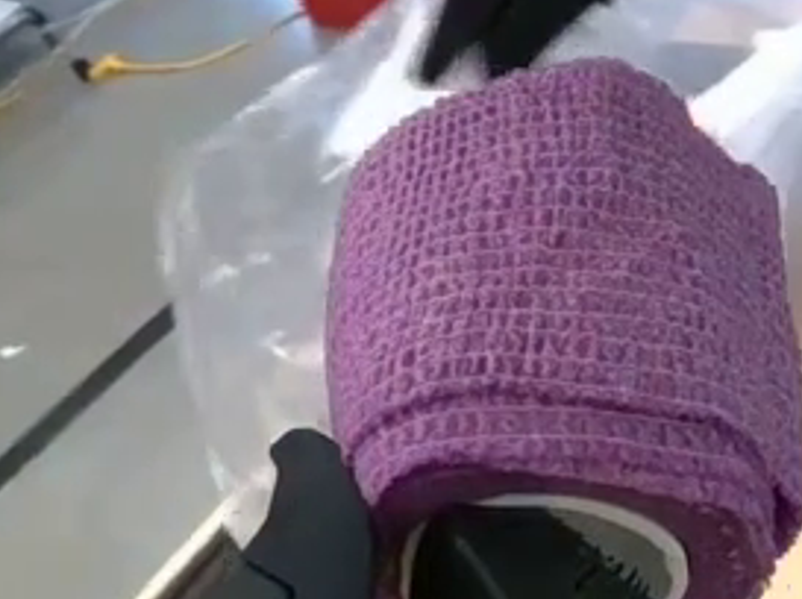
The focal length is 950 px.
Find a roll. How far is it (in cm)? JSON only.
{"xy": [568, 371], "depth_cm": 9.2}
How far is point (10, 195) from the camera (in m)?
2.633
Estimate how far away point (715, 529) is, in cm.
9.2
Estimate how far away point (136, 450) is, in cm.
172.9
